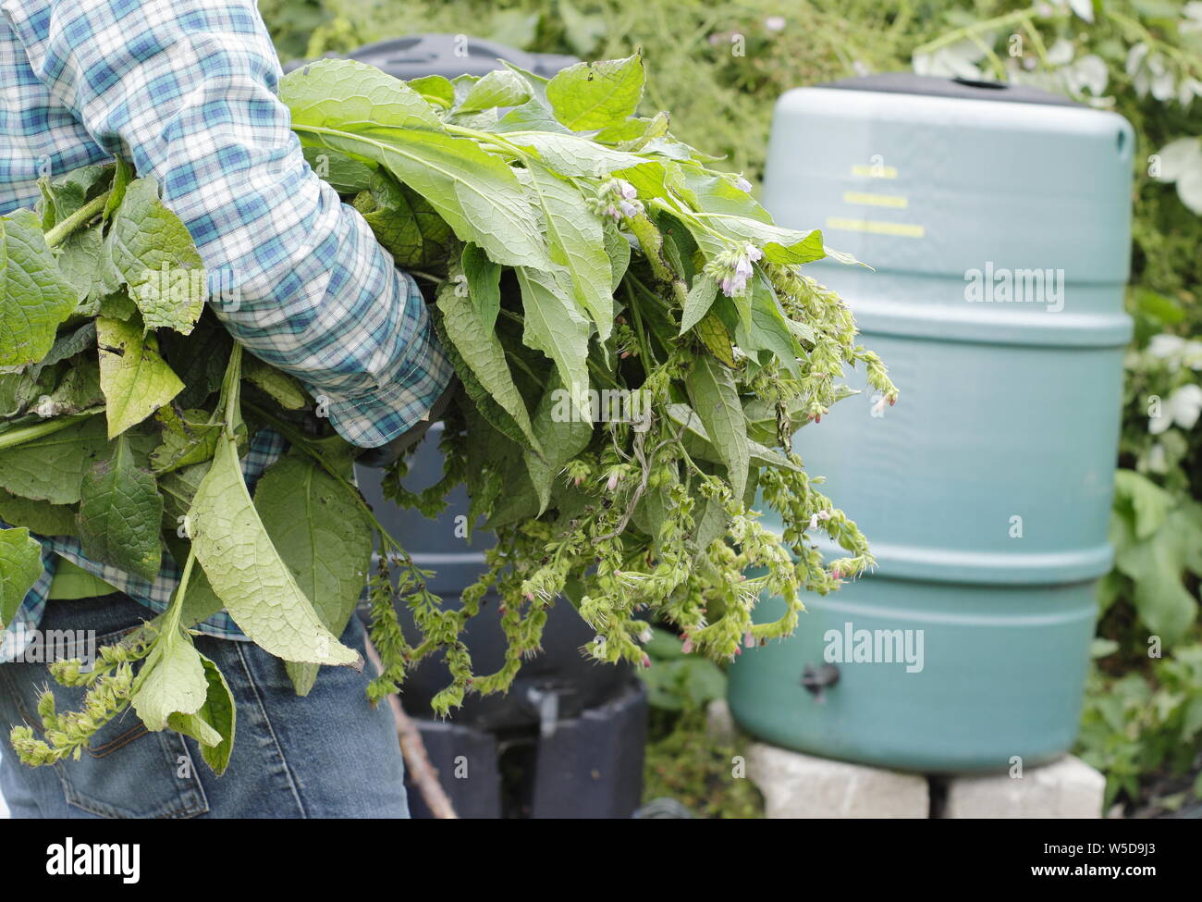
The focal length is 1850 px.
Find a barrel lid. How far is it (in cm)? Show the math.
Pixel: (950, 89)
Edge pixels: (820, 84), (1080, 104)
Size in the image = √((1080 − 820)² + (104 − 84)²) = 261 px
Physical size ≈ 31.2 cm
Depth = focal length × physical size / size in the image = 1850 × 31.2 / 261 = 221.1 cm
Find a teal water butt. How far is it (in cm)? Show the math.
Pixel: (961, 421)
Edge pixels: (937, 768), (975, 84)
Size in the image = √((975 − 937)² + (768 − 84)²) = 685 px
Physical size ≈ 82.0 cm
Depth = focal length × physical size / size in the image = 1850 × 82.0 / 685 = 221.5 cm
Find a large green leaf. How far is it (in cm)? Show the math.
Pixel: (415, 154)
Edge pixels: (297, 70), (545, 251)
Size in the image = √((545 − 297)² + (251 − 70)²) = 307 px
Physical size ≈ 22.6 cm
Depth = focal length × physical size / size in the image = 1850 × 22.6 / 307 = 136.2 cm
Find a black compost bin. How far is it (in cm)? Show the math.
Pixel: (554, 690)
Edge pixels: (416, 41), (542, 817)
Size in the image = √((542 − 416)² + (817 − 41)²) = 786 px
Physical size ≈ 92.2 cm
Depth = focal length × physical size / size in the image = 1850 × 92.2 / 786 = 217.0 cm
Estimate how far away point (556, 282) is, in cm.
134.3
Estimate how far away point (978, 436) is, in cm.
219.5
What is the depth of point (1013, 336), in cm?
217.8
